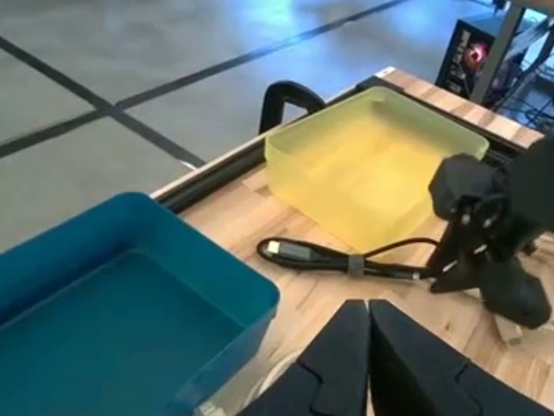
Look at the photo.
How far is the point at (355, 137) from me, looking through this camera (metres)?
0.7 meters
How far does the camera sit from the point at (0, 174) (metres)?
1.9 meters
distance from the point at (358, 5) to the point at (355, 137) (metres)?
3.7 meters
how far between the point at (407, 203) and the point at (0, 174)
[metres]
1.7 meters
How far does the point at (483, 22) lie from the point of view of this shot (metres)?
2.5 meters
